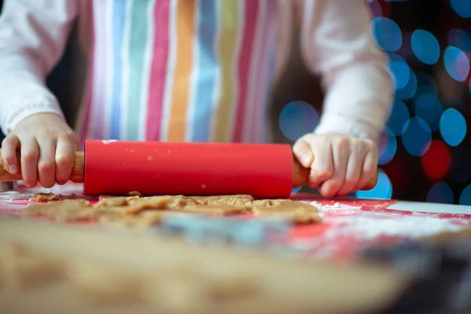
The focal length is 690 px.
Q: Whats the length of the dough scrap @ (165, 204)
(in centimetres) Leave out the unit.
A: 24.2
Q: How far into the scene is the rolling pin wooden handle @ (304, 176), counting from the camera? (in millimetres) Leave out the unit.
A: 698
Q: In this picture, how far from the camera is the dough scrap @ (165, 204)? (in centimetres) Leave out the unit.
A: 57.9
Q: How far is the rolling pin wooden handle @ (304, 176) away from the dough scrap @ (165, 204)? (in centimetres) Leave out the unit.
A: 17.8
